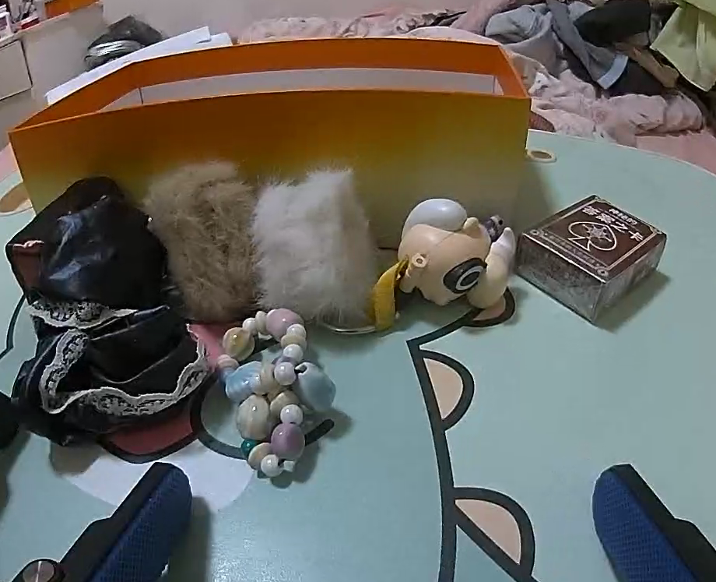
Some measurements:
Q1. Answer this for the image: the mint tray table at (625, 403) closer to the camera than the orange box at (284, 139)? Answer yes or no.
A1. yes

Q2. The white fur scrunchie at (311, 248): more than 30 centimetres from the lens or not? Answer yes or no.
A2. no

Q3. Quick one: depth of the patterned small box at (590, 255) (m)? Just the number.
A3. 0.157

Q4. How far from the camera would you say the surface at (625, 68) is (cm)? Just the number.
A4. 73.5

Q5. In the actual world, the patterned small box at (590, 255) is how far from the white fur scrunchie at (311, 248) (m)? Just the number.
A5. 0.098

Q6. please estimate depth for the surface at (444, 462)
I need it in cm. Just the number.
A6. 11.9

